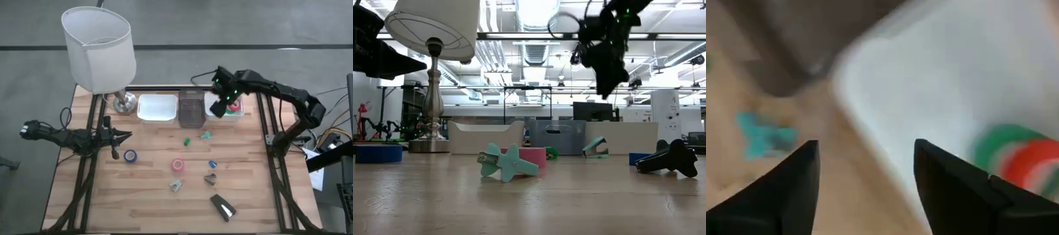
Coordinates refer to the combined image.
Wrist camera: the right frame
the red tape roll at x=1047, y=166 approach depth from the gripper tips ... 4.4 in
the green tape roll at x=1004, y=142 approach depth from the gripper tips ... 4.9 in
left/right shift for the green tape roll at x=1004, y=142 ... 5.0 in to the right
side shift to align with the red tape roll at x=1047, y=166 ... 6.3 in to the right
